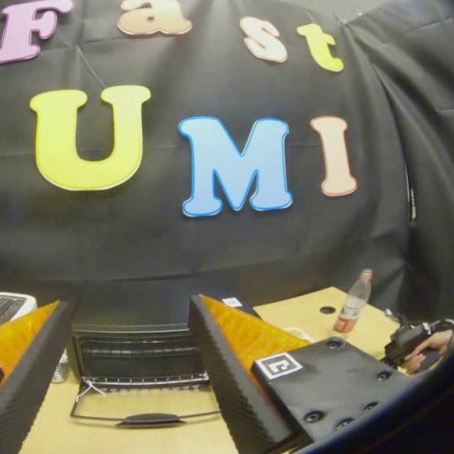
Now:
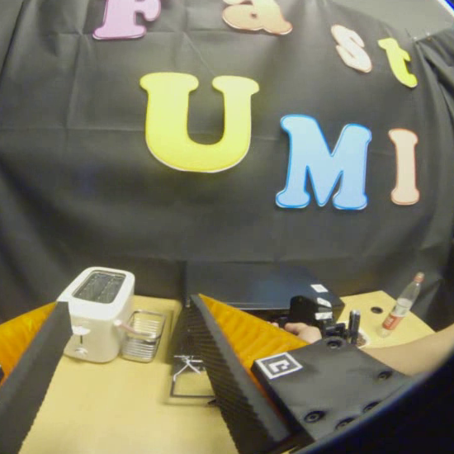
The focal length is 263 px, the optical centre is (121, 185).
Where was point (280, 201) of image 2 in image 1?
[187, 211]
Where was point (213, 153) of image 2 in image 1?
[104, 169]
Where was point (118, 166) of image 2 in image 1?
[14, 191]
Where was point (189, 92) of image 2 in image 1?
[77, 109]
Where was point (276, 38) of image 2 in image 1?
[173, 39]
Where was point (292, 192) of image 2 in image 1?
[200, 199]
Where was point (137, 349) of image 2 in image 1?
hidden
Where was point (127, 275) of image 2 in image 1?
[28, 299]
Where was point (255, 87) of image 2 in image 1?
[147, 95]
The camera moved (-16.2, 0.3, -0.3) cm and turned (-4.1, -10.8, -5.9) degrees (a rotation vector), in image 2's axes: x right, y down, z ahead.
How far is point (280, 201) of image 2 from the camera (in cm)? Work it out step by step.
Match in image 1: (187, 211)
Lens distortion: too large to triangulate
Estimated depth ≈ 68.9 cm
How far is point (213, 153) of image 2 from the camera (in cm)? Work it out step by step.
Match in image 1: (104, 169)
Lens distortion: too large to triangulate
Estimated depth ≈ 71.4 cm
